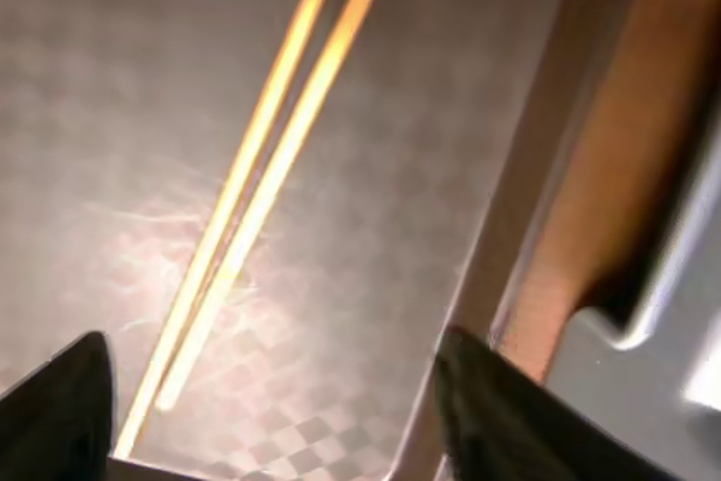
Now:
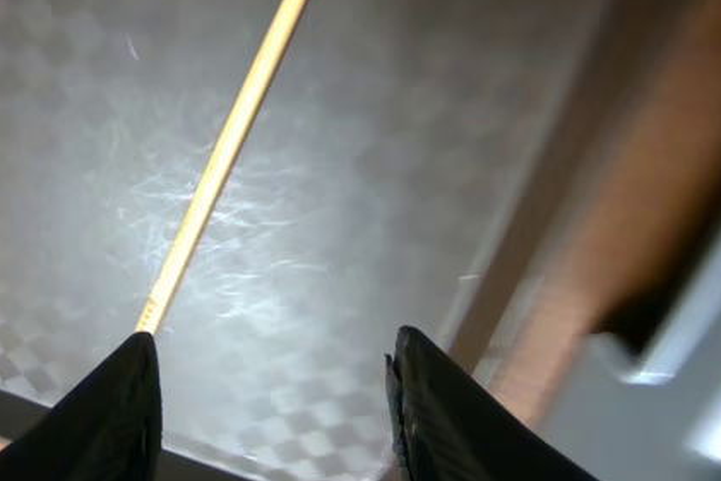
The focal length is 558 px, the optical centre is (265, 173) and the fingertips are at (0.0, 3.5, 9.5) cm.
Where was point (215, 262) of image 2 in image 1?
[216, 278]
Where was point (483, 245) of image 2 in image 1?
[473, 238]
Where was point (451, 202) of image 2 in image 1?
[436, 200]
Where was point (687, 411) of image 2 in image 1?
[675, 365]
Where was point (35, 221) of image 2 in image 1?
[34, 258]
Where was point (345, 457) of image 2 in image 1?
[358, 460]
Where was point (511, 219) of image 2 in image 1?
[491, 211]
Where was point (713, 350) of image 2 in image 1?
[687, 303]
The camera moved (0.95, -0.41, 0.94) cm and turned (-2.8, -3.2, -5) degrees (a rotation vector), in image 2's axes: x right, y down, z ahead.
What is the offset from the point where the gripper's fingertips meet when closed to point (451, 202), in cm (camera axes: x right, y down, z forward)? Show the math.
In image 1: (436, 200)
Lens distortion: small, but the point shifts too little to triangulate reliably
Depth by eye ≈ 18.2 cm
Right of the camera = (x - centre x) * depth / focal length = (451 - 265) * 18.2 / 558 = 6.1 cm
Down from the camera = (y - centre y) * depth / focal length = (202 - 173) * 18.2 / 558 = 0.9 cm
Offset = (right, down, depth) - fingertips = (6.1, 0.9, 18.2) - (0.0, 3.5, 9.5) = (6.1, -2.6, 8.7) cm
Is that point where the fingertips would close? no
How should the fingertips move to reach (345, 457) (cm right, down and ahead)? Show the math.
In image 1: (358, 460)
Lens distortion: small
With the camera's turn undone = (358, 460) rotated by (2.8, 3.2, 5) degrees = (364, 437)
Disparity in y = 437 - 457 = -20 px
Pixels from centre = 437 - 173 = 264 px
Depth = (focal length * move down - pixels from centre * move ahead) / disparity = (558 * (-0.41) - 264 * 0.94) / (-20) = (-228.78 - 248.16) / (-20) = -476.94 / (-20) = 23.8 cm
Right of the camera = (x - centre x) * depth / focal length = (345 - 265) * 23.8 / 558 = 3.4 cm
Down from the camera = (y - centre y) * depth / focal length = (457 - 173) * 23.8 / 558 = 12.1 cm
Offset = (right, down, depth) - fingertips = (3.4, 12.1, 23.8) - (0.0, 3.5, 9.5) = (3.4, 8.6, 14.3) cm
Is that point where the fingertips would close? no
